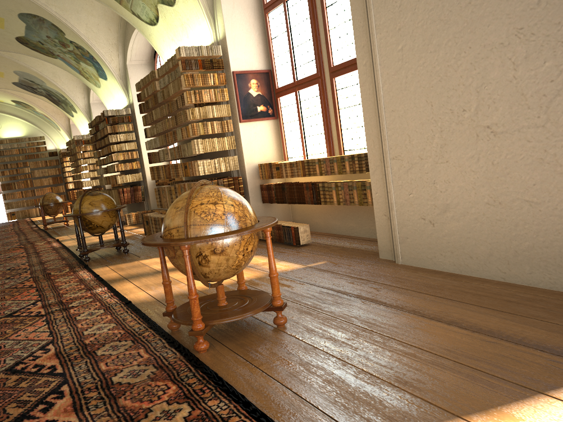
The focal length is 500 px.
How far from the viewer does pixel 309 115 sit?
9294mm

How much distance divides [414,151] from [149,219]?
804 cm

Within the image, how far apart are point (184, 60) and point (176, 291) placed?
4794 mm

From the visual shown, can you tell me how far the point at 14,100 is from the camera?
28944 millimetres

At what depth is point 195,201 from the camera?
4.35 metres

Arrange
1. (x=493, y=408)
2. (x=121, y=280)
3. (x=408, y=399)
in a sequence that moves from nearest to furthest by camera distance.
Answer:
(x=493, y=408), (x=408, y=399), (x=121, y=280)

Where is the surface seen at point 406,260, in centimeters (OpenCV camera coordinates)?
(157, 62, 621)

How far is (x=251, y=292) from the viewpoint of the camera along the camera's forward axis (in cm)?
503

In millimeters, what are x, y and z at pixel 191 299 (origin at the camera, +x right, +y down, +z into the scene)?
(-759, 743, 4164)

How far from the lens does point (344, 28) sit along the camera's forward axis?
26.2 ft

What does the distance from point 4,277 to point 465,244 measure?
27.2 feet

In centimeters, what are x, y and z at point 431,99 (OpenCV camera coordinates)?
(163, -121, 543)

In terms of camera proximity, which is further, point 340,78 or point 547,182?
point 340,78

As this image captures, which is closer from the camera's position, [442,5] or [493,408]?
[493,408]

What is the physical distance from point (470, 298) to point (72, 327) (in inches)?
165

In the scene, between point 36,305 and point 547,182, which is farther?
point 36,305

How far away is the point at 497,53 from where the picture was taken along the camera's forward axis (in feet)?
15.3

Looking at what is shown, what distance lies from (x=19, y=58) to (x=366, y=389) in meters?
22.0

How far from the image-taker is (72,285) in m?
7.74

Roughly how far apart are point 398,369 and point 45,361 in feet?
10.3

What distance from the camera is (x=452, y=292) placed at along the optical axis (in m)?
4.91

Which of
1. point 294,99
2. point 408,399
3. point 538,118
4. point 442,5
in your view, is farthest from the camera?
point 294,99

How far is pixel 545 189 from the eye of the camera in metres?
4.47
